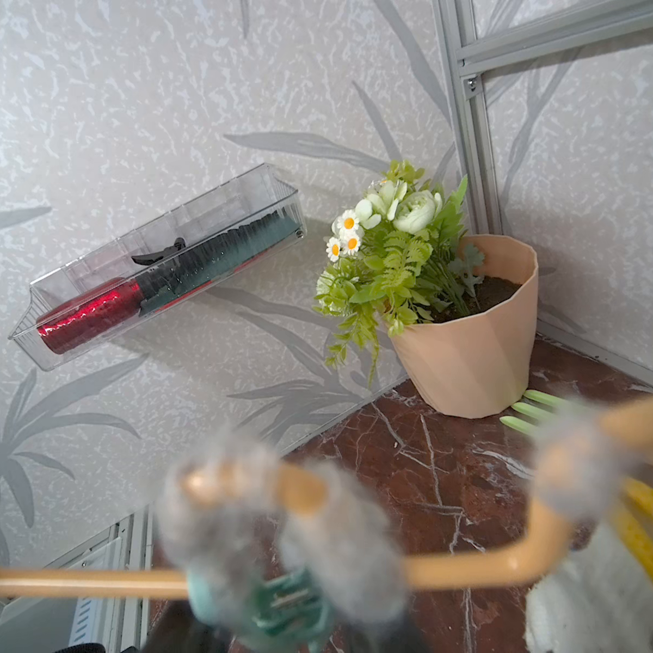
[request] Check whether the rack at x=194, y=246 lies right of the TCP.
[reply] nope
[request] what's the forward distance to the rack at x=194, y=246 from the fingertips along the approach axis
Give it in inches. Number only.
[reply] 13.3
